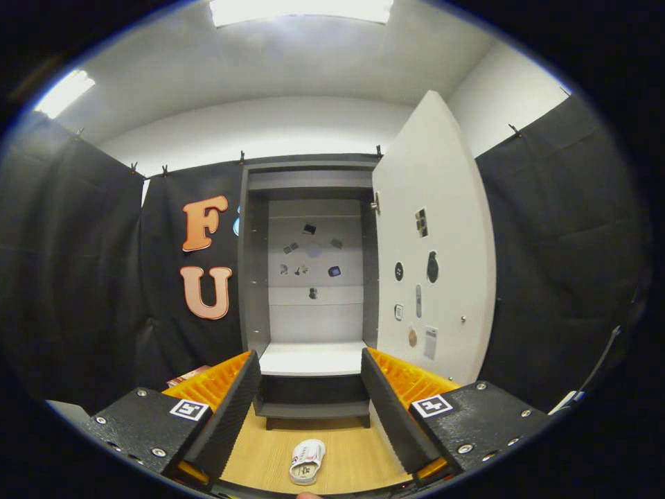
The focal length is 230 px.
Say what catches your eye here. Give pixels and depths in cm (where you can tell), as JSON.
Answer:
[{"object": "wooden floor", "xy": [347, 454]}, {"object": "shoe cabinet", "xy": [312, 277], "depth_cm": 80.8}, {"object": "cabinet door", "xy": [437, 256], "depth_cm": 28.0}, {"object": "pale shelf", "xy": [312, 358], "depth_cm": 59.0}]

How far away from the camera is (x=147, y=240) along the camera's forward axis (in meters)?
0.909

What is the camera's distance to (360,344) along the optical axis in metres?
0.728

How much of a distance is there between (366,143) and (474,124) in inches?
37.00

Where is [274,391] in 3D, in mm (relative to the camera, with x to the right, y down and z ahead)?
(-188, 561, 620)

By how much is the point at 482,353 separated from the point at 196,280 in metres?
1.130

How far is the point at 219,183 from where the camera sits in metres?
1.038

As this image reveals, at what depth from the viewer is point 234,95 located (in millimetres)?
1356

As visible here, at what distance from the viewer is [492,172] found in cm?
89.9

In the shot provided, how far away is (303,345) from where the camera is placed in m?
0.716

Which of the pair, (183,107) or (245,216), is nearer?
(245,216)

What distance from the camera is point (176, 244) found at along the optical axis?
97.1cm

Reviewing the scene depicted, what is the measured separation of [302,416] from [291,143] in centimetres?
165.0

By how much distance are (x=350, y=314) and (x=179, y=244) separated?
919 millimetres

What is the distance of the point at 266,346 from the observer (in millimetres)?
659

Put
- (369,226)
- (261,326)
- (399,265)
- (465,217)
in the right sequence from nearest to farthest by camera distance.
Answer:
1. (465,217)
2. (399,265)
3. (261,326)
4. (369,226)

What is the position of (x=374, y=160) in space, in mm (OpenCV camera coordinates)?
(229, -539, 1104)

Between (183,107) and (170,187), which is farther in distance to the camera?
(183,107)
